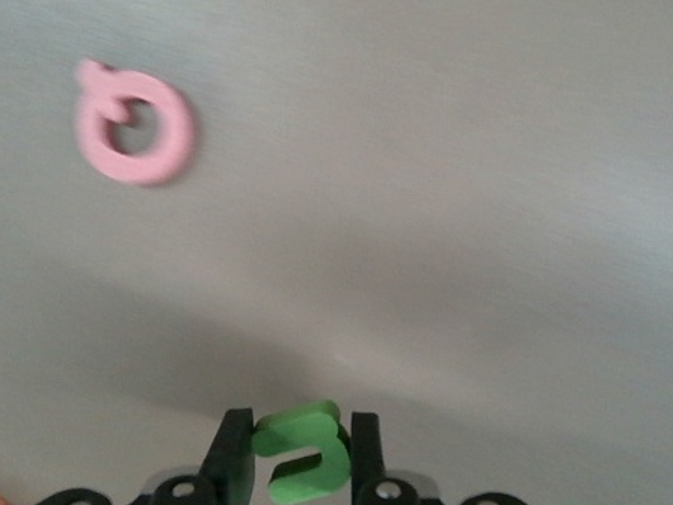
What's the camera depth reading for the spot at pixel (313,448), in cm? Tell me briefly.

Its depth is about 17.3cm.

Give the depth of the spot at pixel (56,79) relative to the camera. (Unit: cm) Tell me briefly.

I'd say 17.6cm.

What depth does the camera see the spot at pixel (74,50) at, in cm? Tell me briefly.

Roughly 17.5cm from the viewpoint.

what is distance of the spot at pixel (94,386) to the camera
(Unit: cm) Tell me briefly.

That's 19.2cm.

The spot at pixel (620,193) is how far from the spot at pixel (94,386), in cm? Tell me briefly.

roughly 17.8cm

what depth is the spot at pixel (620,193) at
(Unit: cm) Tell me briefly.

The depth is 17.7cm.

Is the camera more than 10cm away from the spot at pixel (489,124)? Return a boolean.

true

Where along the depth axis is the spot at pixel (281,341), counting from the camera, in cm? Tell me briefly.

The depth is 18.8cm.

